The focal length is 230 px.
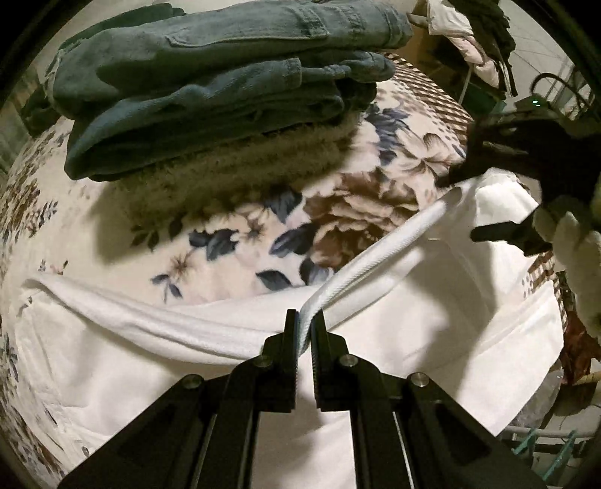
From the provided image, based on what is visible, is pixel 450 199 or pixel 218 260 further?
pixel 218 260

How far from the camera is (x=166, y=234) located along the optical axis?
0.892ft

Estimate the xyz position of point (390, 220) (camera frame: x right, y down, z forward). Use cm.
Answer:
(11.1, -4.3, 28.2)

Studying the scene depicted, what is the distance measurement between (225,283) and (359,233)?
0.559 ft

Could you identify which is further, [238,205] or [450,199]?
[238,205]

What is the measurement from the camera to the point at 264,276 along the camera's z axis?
10.23 inches

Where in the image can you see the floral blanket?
(233, 241)

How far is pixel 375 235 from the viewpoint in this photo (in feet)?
0.90

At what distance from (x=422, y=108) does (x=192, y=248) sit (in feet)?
1.36

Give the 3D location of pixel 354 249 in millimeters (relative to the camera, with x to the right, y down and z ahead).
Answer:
(60, -6, 271)

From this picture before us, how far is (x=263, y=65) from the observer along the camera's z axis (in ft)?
0.34

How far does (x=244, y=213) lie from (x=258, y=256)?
61mm

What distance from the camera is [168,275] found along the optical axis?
0.835 ft

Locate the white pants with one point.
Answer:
(432,320)

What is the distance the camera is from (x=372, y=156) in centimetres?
30.5

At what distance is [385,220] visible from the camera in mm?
283

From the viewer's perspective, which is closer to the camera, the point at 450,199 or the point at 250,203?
the point at 450,199

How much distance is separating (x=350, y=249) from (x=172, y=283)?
222 mm

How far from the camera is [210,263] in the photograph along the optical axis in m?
0.26
